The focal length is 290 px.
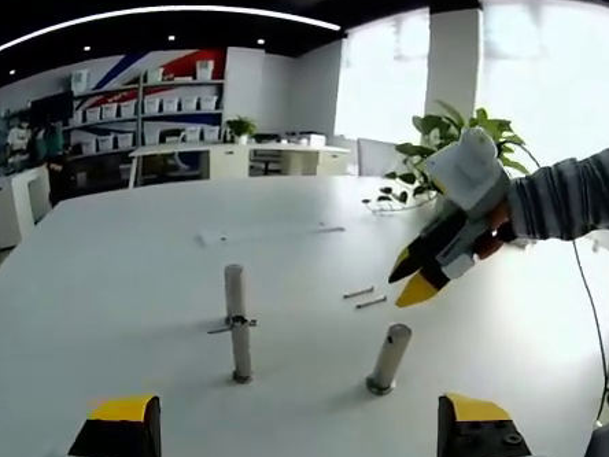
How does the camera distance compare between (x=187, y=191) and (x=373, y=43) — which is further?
(x=373, y=43)

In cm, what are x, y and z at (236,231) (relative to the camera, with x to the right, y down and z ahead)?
(-13.0, 0.4, 55.1)

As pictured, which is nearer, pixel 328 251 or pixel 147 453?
pixel 147 453

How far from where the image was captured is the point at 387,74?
329.8 centimetres

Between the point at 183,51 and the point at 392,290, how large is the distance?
18.808 feet

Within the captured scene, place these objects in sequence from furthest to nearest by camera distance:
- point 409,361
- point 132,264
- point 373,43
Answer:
point 373,43 > point 132,264 > point 409,361

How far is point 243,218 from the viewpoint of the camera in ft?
2.07

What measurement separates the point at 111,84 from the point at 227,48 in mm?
2205

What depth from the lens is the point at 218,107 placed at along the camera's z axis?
4.76 m

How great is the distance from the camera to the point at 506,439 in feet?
0.18

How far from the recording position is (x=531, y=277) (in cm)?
49.4

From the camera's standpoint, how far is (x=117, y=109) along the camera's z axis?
13.095 ft

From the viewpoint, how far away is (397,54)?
3102 millimetres

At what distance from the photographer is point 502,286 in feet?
1.44

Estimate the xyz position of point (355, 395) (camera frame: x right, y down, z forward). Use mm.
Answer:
(45, 139, 214)

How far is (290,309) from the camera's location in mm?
329

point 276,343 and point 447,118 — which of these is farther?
point 447,118

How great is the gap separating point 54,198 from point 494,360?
4.67 meters

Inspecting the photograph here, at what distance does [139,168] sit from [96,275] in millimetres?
4381

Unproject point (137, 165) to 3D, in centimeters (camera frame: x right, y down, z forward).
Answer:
(-253.0, -106.4, 390.6)

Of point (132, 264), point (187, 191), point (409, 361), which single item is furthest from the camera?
point (187, 191)

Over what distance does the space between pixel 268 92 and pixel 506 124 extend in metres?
5.16

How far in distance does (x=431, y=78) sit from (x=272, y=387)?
3204 millimetres
